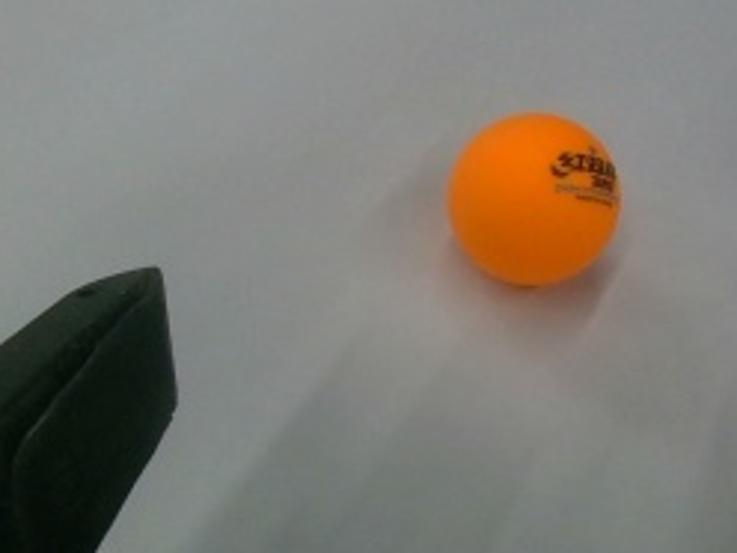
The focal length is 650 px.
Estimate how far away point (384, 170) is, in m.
0.184
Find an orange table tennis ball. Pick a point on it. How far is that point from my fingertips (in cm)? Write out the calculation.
Where the fingertips would meet: at (453, 295), depth ≈ 11.4 cm
Orange table tennis ball: at (536, 188), depth ≈ 13.4 cm
Ahead = object depth - fingertip depth = 13.4 - 11.4 = 2.0 cm
Right of the fingertips ≈ 1.9 cm
Down from the fingertips ≈ -2.1 cm
Distance = sqrt(ahead^2 + right^2 + down^2) = sqrt(2.0^2 + 1.9^2 + (-2.1)^2) = 3.5 cm
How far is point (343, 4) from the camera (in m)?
0.234
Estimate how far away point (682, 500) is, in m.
0.132
